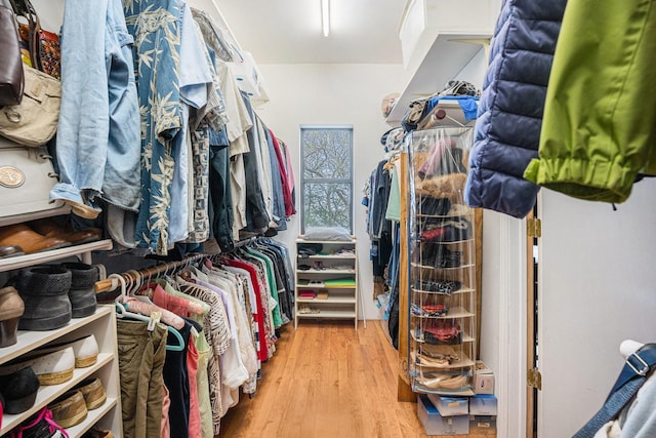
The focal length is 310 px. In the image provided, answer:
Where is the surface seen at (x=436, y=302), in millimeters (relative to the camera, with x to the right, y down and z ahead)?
(619, 476, 1755)

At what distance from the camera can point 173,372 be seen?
1075 millimetres

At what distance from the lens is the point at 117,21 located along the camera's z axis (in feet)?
3.09

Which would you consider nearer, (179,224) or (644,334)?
(179,224)

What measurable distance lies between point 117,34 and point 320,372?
226cm

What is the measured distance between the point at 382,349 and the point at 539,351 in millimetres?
1438

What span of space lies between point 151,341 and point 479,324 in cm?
172

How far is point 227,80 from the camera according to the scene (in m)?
1.40

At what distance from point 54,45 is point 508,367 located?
7.17 feet

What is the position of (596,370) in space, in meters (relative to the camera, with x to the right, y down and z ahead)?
(1.22, 0.69, 1.39)

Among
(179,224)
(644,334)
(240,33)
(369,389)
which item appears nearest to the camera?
(179,224)

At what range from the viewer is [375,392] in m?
2.04

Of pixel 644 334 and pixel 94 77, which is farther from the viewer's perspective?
pixel 644 334

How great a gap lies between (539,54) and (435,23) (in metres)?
1.36

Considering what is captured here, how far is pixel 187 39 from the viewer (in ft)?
3.36

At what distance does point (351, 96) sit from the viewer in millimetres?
3416

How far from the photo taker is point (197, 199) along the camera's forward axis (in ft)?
3.83

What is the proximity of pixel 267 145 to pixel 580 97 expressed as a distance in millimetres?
1920

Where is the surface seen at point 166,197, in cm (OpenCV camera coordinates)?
(-52, -7, 99)

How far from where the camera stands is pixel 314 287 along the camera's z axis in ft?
10.5

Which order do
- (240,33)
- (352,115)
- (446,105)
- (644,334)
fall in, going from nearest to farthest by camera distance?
(644,334) → (446,105) → (240,33) → (352,115)

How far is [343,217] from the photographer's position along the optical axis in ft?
11.8

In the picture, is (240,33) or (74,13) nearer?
(74,13)
